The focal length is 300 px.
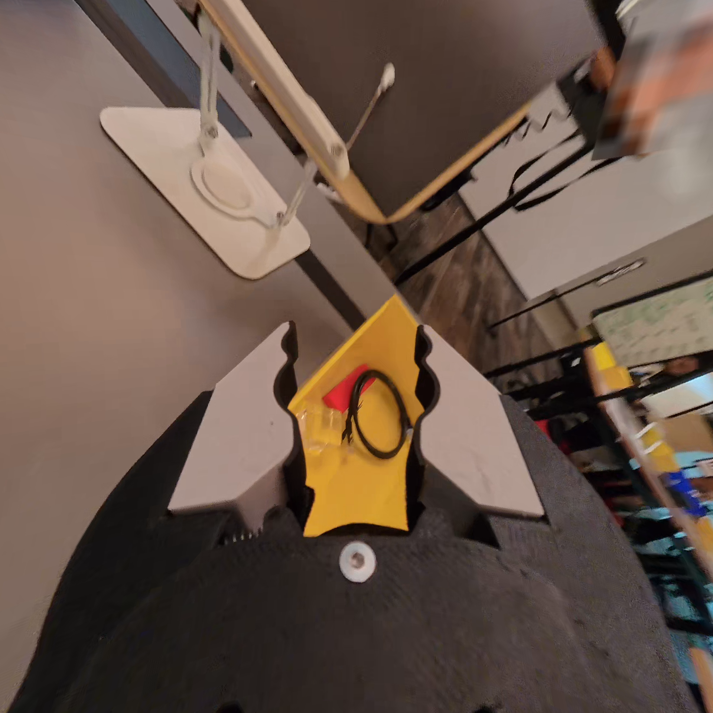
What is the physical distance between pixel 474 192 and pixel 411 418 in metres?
4.279

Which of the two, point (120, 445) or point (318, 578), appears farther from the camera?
point (120, 445)

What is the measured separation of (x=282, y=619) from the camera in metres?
0.043

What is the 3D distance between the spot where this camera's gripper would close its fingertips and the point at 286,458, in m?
0.092

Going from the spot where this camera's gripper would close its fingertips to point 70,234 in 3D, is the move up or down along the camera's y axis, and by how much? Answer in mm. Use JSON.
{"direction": "up", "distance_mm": 90}

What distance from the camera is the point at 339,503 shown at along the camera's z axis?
1.099 ft

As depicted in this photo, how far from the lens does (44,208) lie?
251 millimetres

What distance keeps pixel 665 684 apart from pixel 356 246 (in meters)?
0.581

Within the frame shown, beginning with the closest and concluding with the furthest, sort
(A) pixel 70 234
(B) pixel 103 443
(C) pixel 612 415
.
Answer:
(B) pixel 103 443, (A) pixel 70 234, (C) pixel 612 415

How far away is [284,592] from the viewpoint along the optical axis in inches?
1.81

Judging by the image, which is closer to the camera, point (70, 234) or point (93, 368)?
point (93, 368)

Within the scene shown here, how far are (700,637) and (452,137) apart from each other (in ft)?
19.123

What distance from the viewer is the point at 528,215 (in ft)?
12.551

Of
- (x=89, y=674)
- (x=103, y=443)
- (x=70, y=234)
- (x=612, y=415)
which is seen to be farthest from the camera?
(x=612, y=415)

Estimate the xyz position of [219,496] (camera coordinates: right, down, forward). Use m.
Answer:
(-0.029, 0.030, 0.063)

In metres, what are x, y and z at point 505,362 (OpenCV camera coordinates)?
(1.500, 0.062, 3.009)

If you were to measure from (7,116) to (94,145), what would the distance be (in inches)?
2.25

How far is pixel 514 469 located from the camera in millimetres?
69

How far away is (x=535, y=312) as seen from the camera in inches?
186.42

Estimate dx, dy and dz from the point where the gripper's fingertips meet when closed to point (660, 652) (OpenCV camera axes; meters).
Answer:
(0.044, 0.058, -0.109)

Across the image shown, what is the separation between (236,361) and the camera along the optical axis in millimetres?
317

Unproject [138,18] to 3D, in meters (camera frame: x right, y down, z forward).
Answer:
(-0.293, -0.454, 0.401)

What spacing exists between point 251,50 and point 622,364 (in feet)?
4.181

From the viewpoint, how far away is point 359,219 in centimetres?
203.9

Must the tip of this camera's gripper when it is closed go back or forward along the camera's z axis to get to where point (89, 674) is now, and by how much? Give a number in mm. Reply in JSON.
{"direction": "back", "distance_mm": 114}

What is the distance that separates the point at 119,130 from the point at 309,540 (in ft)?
1.492

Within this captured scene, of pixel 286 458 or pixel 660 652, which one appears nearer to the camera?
pixel 660 652
